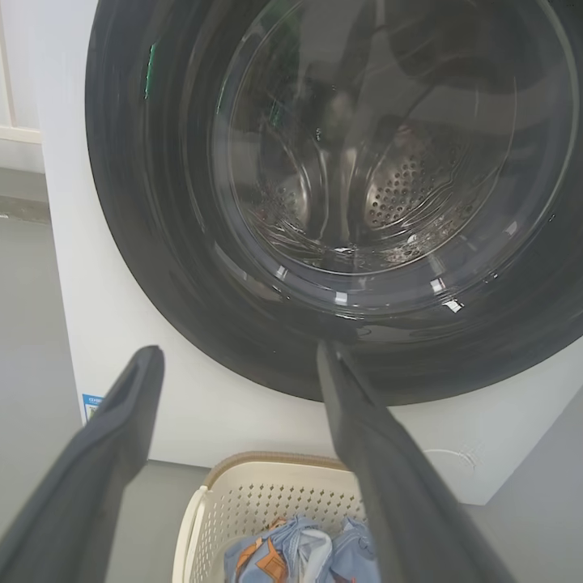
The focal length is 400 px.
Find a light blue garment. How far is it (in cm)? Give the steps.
Pixel: (300, 539)
Opposite edges: (227, 549), (331, 549)
Apparent size = 331 − 227 = 104 px
Physical size ≈ 11.3 cm
Distance from the camera = focal length × physical size ÷ apparent size = 400 × 11.3 ÷ 104 = 43.5 cm
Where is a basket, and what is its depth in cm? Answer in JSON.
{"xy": [261, 487], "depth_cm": 47.7}
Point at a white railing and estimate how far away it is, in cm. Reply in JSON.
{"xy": [12, 134], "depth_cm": 121.5}
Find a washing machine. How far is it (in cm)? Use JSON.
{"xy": [393, 176], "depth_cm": 37.4}
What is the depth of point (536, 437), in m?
0.487
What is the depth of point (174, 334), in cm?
44.0
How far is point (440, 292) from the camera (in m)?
0.405
